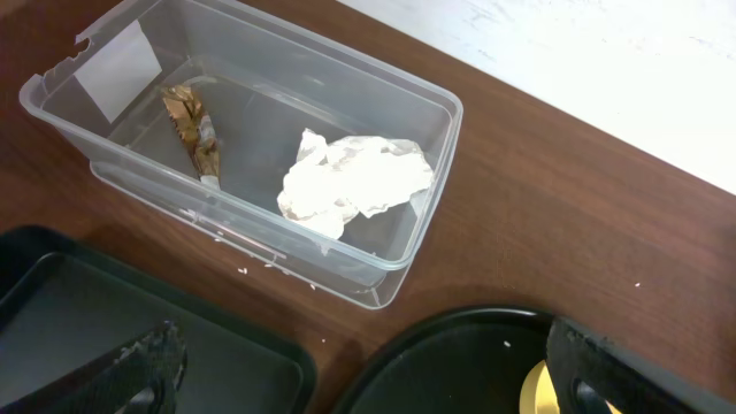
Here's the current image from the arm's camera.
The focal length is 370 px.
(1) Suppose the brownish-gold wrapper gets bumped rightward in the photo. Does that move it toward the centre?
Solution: yes
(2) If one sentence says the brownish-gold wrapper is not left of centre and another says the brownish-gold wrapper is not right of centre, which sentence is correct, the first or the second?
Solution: the second
